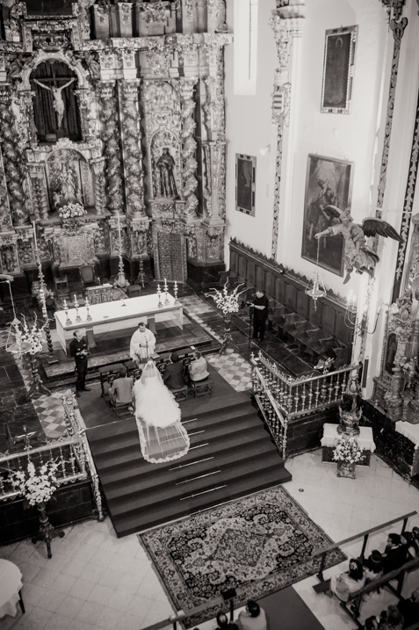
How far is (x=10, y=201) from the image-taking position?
17.9 meters

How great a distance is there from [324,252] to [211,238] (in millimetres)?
5943

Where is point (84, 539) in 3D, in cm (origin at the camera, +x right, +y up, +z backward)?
(-216, -388, -983)

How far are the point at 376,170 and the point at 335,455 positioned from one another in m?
5.70

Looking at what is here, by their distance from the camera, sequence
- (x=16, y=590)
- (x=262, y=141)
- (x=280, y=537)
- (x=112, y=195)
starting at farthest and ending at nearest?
(x=112, y=195)
(x=262, y=141)
(x=280, y=537)
(x=16, y=590)

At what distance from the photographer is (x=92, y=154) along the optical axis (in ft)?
61.6

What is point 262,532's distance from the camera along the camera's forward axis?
9.89 m

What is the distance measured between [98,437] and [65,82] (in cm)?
1222

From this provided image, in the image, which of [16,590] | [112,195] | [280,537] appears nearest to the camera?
[16,590]

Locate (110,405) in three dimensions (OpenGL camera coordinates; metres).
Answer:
(-2.08, -1.90, -11.93)

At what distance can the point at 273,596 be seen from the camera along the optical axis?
28.3 feet

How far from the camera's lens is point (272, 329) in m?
16.0

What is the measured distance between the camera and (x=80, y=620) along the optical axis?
8.33 meters

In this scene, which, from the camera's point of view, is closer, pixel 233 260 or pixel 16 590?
pixel 16 590

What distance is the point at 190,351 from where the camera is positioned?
1350 centimetres

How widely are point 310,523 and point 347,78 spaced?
9134 mm

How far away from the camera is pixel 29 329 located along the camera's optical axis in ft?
53.0

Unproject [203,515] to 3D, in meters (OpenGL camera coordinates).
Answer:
(-0.11, -3.66, -10.31)

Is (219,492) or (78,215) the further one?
(78,215)

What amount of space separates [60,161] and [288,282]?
8.68m

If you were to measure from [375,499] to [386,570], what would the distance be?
242cm

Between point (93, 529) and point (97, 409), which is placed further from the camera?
point (97, 409)

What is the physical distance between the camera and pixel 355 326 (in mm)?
12292
